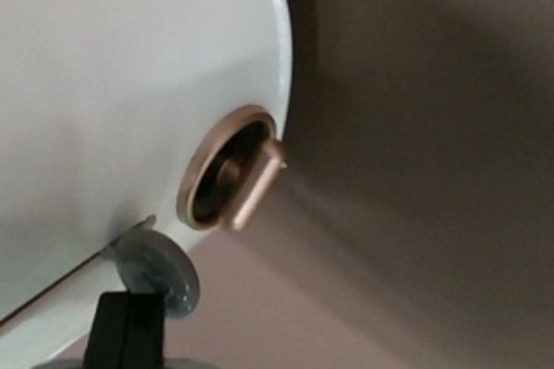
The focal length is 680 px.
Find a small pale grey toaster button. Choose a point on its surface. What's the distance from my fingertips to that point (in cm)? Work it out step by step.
Where the fingertips would meet: at (138, 316), depth ≈ 15.5 cm
Small pale grey toaster button: at (165, 275), depth ≈ 15.4 cm
Forward = object depth − fingertip depth = 15.4 − 15.5 = -0.1 cm
Right of the fingertips ≈ 0.6 cm
Down from the fingertips ≈ -1.0 cm
Straight-line distance = √(forward² + right² + down²) = √((-0.1)² + 0.6² + (-1.0)²) = 1.2 cm
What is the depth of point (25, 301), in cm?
14.9
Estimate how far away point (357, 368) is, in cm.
26.0
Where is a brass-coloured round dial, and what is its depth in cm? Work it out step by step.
Position in the image: (231, 172)
Edge pixels: (194, 230), (267, 113)
Span in pixels = √((267 − 194)² + (230 − 113)²) = 138 px
Physical span ≈ 3.9 cm
Depth = focal length × physical span ÷ span in pixels = 680 × 3.9 ÷ 138 = 19.2 cm
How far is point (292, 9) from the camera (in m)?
0.209
